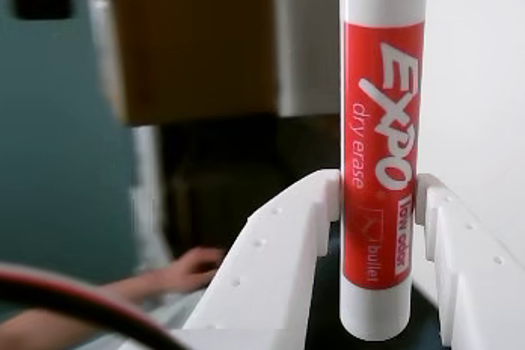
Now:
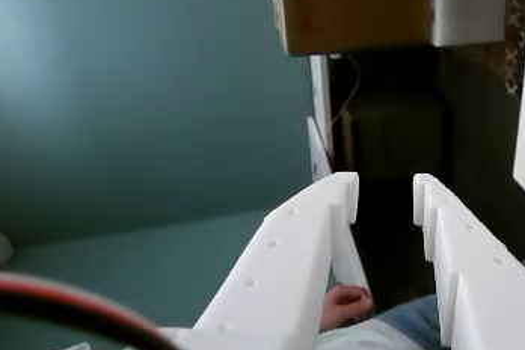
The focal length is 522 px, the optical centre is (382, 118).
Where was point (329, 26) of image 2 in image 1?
[167, 95]
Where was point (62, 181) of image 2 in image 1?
out of view
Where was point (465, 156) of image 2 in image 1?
hidden
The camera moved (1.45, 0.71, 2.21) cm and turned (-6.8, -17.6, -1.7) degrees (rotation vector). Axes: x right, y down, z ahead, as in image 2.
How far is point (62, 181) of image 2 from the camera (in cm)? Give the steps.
In image 1: out of view, so can't triangulate
Estimated depth ≈ 263.2 cm
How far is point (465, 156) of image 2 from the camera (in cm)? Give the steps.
In image 1: hidden, so can't triangulate
Estimated depth ≈ 225.1 cm
